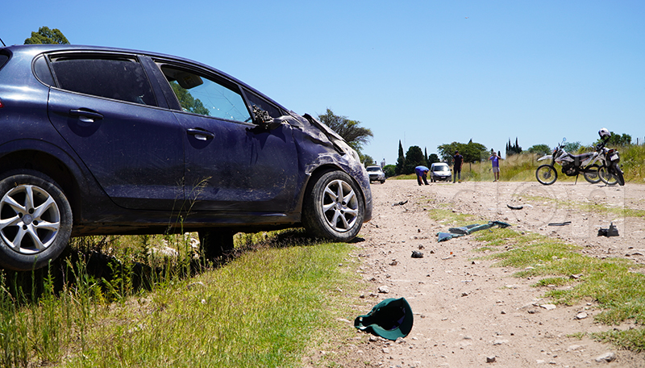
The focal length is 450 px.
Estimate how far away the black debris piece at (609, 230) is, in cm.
552.3
